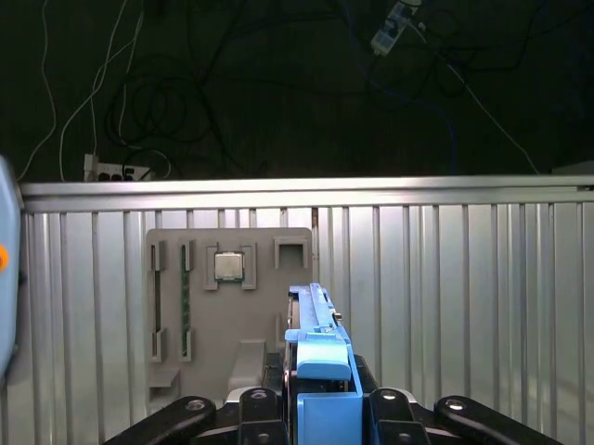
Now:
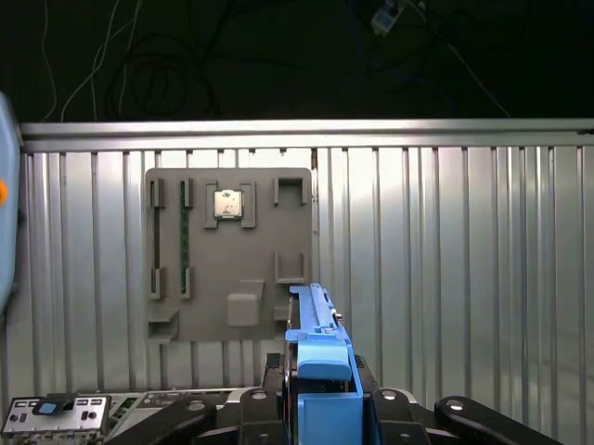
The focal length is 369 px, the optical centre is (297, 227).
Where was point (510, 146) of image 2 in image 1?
[510, 203]
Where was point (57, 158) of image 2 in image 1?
[57, 218]
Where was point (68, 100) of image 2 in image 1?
[67, 121]
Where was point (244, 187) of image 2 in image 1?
[245, 249]
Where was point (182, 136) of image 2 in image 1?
[182, 195]
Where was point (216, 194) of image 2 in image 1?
[217, 256]
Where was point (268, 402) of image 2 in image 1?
on the gripper
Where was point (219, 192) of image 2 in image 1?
[220, 254]
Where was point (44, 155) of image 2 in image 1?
[44, 215]
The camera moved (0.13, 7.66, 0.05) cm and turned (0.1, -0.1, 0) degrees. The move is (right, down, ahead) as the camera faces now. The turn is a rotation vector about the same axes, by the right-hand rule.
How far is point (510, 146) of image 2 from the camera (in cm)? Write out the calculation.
Match in image 1: (510, 203)
Lens distortion: small
Without the rotation = (510, 203) rotated by (-0.1, 0.1, 0) degrees = (511, 204)
Parallax in y = 204 - 146 = 58 px
Pixels from centre = 204 - 227 = -23 px
Depth = (focal length * move down - pixels from centre * move ahead) / parallax = (369 * 7.66 - (-23) * 0.05) / 58 = (2826.54 - (-1.15)) / 58 = 2827.69 / 58 = 48.8 cm
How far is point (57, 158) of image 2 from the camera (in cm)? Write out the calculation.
Match in image 1: (57, 218)
Lens distortion: small
Without the rotation = (57, 218) rotated by (-0.1, 0.1, 0) degrees = (58, 219)
Parallax in y = 219 - 158 = 61 px
Pixels from centre = 219 - 227 = -8 px
Depth = (focal length * move down - pixels from centre * move ahead) / parallax = (369 * 7.66 - (-8) * 0.05) / 61 = (2826.54 - (-0.4)) / 61 = 2826.94 / 61 = 46.3 cm
